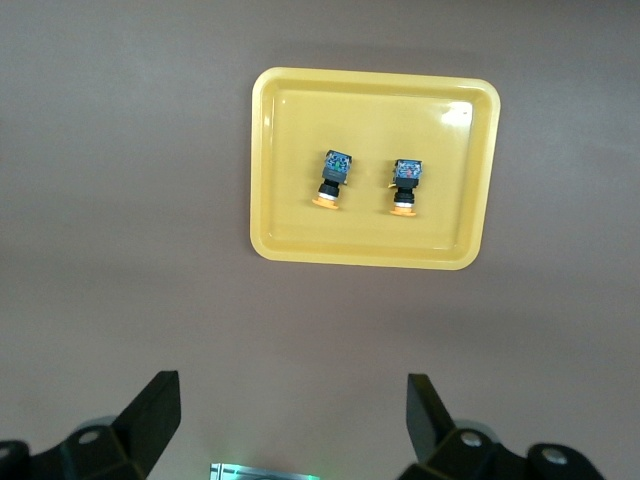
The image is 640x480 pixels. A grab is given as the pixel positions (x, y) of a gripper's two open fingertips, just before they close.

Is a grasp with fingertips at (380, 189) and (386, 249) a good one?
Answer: No

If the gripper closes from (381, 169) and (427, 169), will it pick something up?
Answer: Yes

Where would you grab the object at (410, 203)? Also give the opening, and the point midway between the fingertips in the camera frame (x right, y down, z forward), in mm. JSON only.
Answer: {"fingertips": [[383, 185], [420, 188]], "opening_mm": 53, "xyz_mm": [115, -79, 558]}

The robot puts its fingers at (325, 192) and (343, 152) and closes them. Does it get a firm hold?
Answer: No

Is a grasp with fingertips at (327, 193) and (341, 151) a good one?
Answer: No

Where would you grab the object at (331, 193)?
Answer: [[314, 174], [350, 184]]

